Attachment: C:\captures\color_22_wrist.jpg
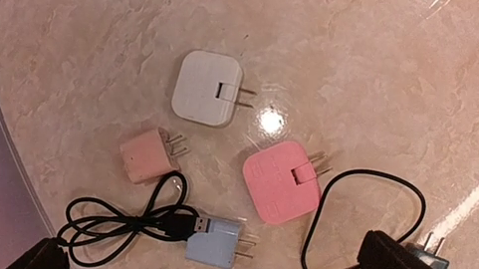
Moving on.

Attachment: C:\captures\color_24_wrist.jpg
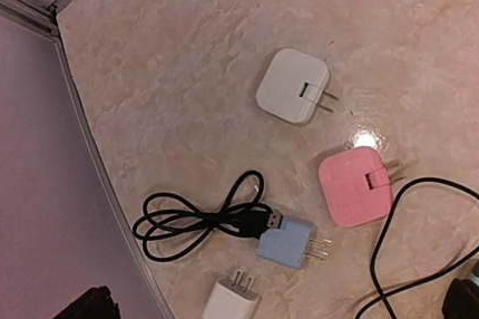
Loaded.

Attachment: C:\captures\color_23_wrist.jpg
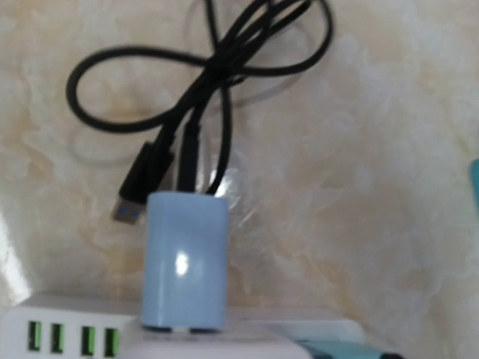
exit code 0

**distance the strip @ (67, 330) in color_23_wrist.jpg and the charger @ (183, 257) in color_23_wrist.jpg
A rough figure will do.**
About 7 centimeters.

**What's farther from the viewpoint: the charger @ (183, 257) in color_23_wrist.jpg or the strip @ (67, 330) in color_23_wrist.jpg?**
Probably the strip.

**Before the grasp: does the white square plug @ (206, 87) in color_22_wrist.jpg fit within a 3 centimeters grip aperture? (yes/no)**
no

